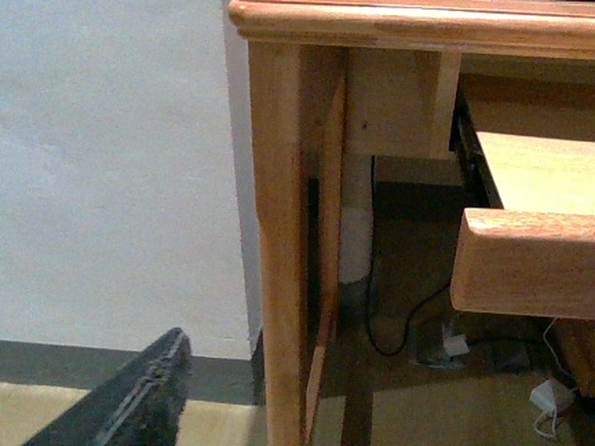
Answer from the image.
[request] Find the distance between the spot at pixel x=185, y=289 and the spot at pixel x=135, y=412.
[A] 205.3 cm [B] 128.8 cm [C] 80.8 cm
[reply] C
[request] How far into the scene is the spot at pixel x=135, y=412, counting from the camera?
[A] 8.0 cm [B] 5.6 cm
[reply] A
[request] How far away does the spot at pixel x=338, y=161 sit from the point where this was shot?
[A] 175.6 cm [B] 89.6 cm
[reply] B
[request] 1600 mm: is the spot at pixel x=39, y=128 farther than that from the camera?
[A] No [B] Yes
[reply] A
